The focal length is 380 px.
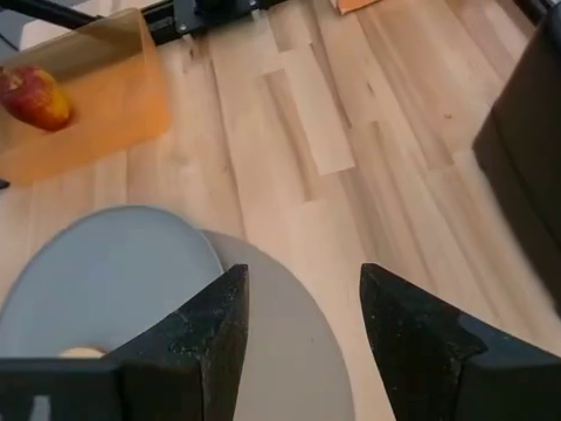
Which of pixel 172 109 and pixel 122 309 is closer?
pixel 122 309

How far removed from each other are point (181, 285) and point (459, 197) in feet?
0.986

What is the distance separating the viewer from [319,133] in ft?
1.471

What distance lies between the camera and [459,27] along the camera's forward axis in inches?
18.66

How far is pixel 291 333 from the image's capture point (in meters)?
0.356

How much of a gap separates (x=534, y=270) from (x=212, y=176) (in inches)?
13.55

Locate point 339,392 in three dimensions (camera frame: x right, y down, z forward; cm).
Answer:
(5.1, 15.9, 32.8)

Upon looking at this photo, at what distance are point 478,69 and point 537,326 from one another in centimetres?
29.1

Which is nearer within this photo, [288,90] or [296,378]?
[296,378]

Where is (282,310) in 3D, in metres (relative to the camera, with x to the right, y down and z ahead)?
(0.001, 0.098, 0.368)

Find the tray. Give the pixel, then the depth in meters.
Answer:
[102, 95], 0.549 meters

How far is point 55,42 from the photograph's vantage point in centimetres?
54.0

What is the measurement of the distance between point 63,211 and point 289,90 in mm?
330

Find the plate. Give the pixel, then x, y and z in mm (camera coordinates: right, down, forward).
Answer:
(102, 281), at (-199, 79, 414)

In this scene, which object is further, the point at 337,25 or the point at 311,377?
the point at 337,25

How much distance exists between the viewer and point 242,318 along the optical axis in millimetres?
92

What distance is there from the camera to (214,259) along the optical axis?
39.0cm

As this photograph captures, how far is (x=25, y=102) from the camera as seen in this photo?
0.477m

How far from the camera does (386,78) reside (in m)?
0.463
